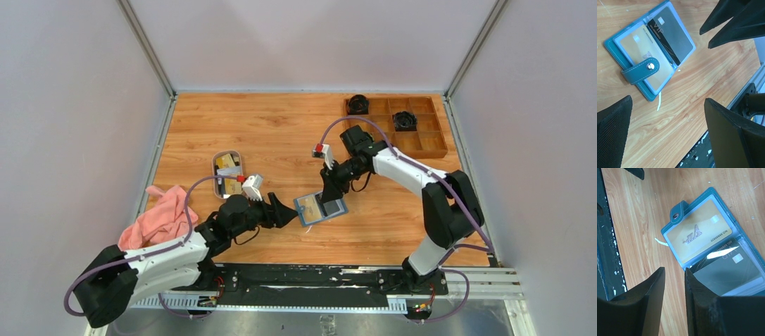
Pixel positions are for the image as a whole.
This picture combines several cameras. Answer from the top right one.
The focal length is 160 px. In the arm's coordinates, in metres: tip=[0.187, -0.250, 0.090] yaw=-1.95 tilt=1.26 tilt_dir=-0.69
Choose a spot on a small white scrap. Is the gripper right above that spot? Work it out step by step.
Small white scrap: pixel (660, 101)
Spot straight below the gripper: (624, 106)
Error right in the picture: about 0.060 m
Error up in the picture: about 0.012 m
Picture right, in the arm's axes = (cos(yaw), sin(yaw)) = (cos(-1.95), sin(-1.95)) = (-0.370, -0.929)
Picture up, in the arm's axes = (-sin(yaw), cos(yaw)) = (0.929, -0.370)
Move = error right * picture right + error up * picture up = 0.060 * (-0.370, -0.929) + 0.012 * (0.929, -0.370) = (-0.011, -0.060) m
Goal = tip + move = (0.187, -0.250) + (-0.011, -0.060) = (0.176, -0.310) m
Length of the move = sqrt((-0.011)^2 + (-0.060)^2) = 0.061 m
Lined up (within 0.02 m)? 0.061 >= 0.02, so no
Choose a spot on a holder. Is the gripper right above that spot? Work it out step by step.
Holder: pixel (611, 45)
Spot straight below the gripper: (624, 106)
Error right in the picture: about -0.031 m
Error up in the picture: about 0.072 m
Picture right, in the arm's axes = (cos(yaw), sin(yaw)) = (cos(-1.95), sin(-1.95)) = (-0.370, -0.929)
Picture up, in the arm's axes = (-sin(yaw), cos(yaw)) = (0.929, -0.370)
Move = error right * picture right + error up * picture up = -0.031 * (-0.370, -0.929) + 0.072 * (0.929, -0.370) = (0.078, 0.002) m
Goal = tip + move = (0.187, -0.250) + (0.078, 0.002) = (0.265, -0.248) m
Length of the move = sqrt(0.078^2 + 0.002^2) = 0.078 m
Lined up (within 0.02 m)? 0.078 >= 0.02, so no
